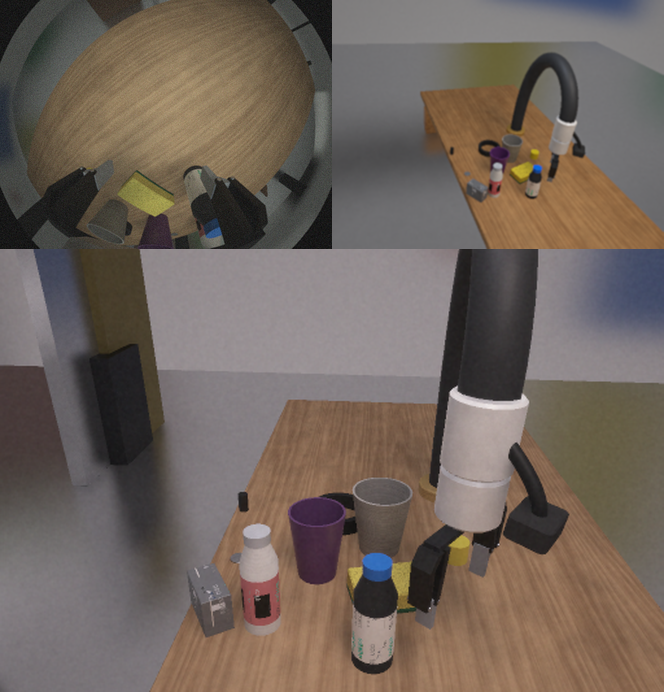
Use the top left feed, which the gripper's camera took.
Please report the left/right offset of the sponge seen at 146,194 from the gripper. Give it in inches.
Left 1.0 in.
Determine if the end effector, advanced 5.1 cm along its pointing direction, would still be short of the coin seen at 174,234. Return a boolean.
True
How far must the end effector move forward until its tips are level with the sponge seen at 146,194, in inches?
Approx. 1.7 in.
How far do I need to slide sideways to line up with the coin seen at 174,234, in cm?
Right 3.8 cm.
